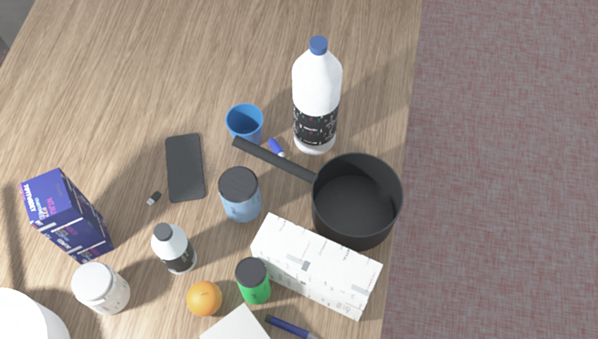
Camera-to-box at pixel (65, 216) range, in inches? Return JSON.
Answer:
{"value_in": 35.2}
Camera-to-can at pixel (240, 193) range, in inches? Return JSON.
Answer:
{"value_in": 39.7}
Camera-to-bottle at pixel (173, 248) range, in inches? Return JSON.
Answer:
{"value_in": 37.3}
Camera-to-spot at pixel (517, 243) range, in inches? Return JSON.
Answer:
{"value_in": 73.0}
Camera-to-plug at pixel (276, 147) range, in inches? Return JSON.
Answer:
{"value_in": 45.4}
